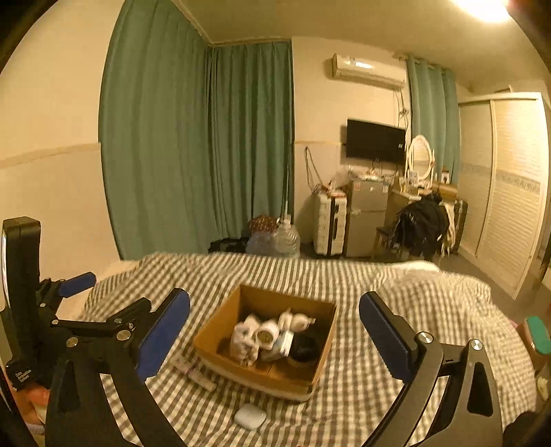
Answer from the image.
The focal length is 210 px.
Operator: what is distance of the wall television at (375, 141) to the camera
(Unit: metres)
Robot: Depth: 2.013 metres.
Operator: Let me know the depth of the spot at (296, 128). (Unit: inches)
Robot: The depth is 83.5 inches.
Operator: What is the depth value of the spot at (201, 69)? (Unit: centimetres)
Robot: Roughly 169.0 centimetres from the viewpoint.
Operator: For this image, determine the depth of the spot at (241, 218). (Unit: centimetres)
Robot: It's about 252.7 centimetres away.
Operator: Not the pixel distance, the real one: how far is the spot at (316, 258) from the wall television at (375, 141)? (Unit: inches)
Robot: Straight line: 57.0 inches.
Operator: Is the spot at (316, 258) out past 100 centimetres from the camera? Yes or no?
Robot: yes
